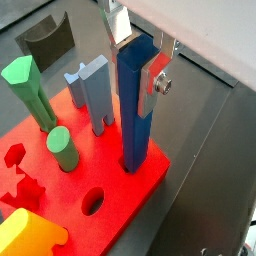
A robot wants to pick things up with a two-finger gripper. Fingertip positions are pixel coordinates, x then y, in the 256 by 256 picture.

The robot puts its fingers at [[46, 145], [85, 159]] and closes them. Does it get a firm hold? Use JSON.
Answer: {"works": false, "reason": "blocked"}

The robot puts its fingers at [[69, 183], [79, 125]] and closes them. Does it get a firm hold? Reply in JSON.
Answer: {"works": false, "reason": "blocked"}

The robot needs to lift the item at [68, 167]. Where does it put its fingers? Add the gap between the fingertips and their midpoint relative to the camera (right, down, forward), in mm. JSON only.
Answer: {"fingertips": [[50, 166], [80, 138]], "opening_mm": 54, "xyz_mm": [-93, 27, 244]}

